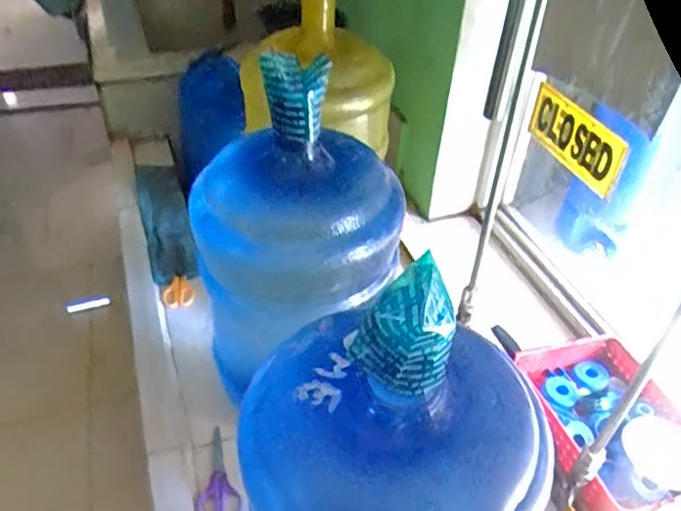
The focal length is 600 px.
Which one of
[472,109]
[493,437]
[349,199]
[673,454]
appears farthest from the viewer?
[472,109]

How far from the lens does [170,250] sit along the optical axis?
1210 millimetres

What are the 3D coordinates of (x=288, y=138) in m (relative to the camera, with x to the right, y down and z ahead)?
(-0.061, -0.136, 0.691)

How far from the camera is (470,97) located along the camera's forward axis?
1197mm

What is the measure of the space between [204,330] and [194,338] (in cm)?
2.3

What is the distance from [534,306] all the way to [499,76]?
0.881 m

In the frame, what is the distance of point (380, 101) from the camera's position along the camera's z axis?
104.6 cm

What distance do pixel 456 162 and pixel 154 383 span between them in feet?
2.492

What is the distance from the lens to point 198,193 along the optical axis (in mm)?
761

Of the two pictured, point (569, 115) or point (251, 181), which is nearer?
point (251, 181)

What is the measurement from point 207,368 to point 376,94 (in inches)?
21.85

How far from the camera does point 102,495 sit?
1.835 metres

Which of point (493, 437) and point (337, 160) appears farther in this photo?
point (337, 160)

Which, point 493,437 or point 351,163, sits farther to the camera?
point 351,163

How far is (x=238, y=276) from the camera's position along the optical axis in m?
0.720

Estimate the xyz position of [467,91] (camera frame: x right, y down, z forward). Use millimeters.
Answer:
(252, -326, 1186)

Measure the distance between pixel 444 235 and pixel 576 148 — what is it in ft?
1.208

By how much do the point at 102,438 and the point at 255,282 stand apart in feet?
4.474

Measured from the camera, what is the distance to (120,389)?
6.341 ft

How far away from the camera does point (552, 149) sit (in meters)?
1.103

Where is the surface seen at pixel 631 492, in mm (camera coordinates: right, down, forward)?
(390, 318, 798)

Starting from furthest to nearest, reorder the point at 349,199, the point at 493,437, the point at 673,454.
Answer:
the point at 673,454 > the point at 349,199 > the point at 493,437

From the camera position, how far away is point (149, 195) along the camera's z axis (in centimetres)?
147.5
